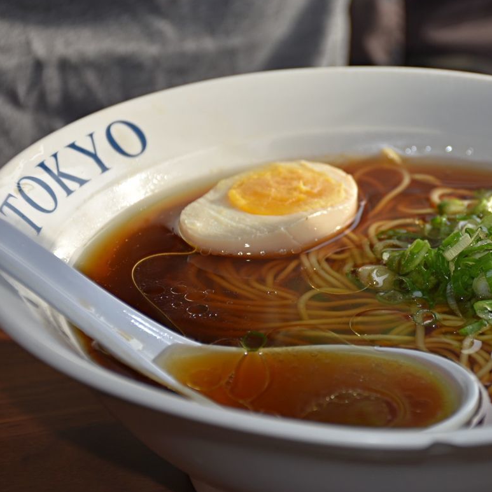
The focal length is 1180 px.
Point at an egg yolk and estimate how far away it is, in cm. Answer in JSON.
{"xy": [284, 189], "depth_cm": 35.1}
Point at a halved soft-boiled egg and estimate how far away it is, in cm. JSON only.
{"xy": [272, 209], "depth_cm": 34.5}
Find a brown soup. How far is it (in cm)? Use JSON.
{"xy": [372, 321], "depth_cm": 30.3}
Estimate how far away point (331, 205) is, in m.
0.35
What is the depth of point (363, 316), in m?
0.31
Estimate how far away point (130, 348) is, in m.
0.27
